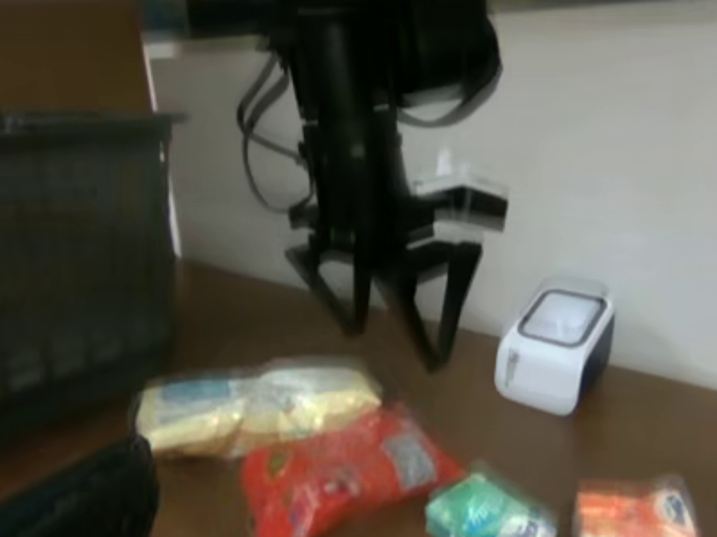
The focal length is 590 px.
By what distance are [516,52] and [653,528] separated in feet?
1.61

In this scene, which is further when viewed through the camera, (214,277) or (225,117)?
(214,277)

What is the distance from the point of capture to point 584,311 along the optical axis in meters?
0.58

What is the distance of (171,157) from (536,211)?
699 millimetres

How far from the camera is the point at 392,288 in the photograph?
310 millimetres

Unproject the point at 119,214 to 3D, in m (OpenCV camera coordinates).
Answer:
(-0.228, -0.053, 0.597)

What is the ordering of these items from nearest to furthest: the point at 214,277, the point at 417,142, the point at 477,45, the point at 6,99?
the point at 477,45 → the point at 417,142 → the point at 6,99 → the point at 214,277

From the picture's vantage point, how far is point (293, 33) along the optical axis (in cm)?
31.7

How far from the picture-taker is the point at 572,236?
0.64m

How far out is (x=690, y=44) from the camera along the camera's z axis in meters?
0.51

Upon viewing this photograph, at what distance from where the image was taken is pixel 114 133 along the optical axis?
57.0 centimetres

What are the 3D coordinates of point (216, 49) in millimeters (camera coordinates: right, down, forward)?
(-220, -347, 947)

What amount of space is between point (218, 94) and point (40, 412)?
1.862 ft

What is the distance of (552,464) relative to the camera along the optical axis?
0.48 meters

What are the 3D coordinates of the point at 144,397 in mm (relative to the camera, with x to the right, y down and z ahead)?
(-192, 118, 566)

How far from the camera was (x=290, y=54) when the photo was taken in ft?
1.07

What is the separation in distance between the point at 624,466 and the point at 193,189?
84.8cm

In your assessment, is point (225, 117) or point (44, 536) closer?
point (44, 536)

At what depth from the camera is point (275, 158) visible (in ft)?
3.01

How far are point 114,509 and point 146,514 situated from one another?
0.01m

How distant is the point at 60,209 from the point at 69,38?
512 mm

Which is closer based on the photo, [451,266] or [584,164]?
[451,266]

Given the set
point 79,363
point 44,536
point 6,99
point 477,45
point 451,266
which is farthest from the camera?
point 6,99
